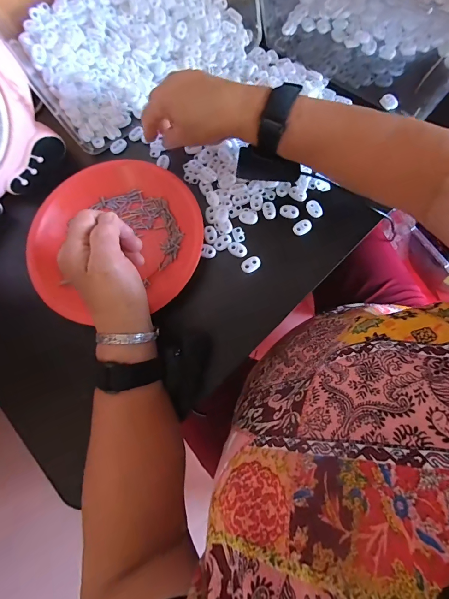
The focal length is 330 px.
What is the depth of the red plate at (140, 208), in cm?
38.7
